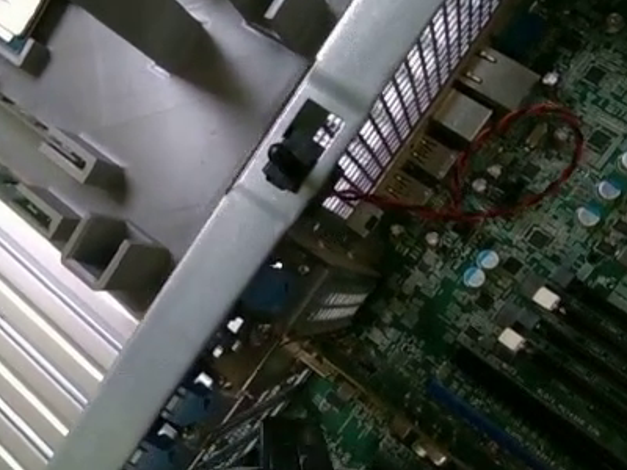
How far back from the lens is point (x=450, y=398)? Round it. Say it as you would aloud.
twenty-six centimetres
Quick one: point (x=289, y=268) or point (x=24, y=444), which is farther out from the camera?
point (x=24, y=444)
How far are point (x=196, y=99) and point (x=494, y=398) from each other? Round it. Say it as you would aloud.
twenty-one centimetres
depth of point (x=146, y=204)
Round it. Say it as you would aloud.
thirty-three centimetres
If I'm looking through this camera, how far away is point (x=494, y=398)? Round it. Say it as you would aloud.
twenty-six centimetres
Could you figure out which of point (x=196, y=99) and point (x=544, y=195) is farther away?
point (x=196, y=99)
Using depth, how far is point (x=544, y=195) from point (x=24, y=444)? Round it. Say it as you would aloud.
thirty-one centimetres
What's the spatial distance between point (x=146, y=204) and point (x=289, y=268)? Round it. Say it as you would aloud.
eighteen centimetres
